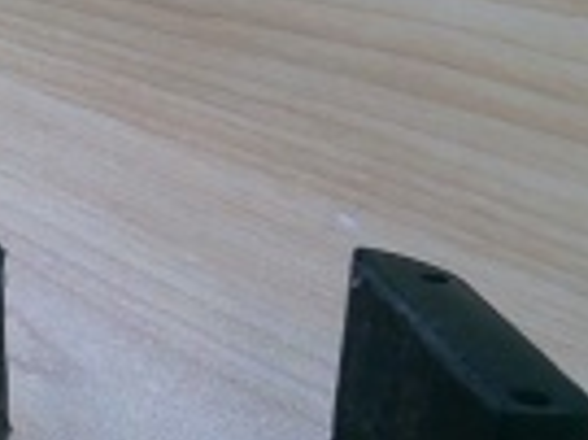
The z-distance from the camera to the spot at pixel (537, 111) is 0.182 m.
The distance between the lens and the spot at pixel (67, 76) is 0.176 m.
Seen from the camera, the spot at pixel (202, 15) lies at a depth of 0.191 m.
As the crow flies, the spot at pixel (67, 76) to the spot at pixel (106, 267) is 0.046 m.
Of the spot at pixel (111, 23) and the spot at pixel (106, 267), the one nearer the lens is the spot at pixel (106, 267).
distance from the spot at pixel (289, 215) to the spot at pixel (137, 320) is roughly 0.032 m
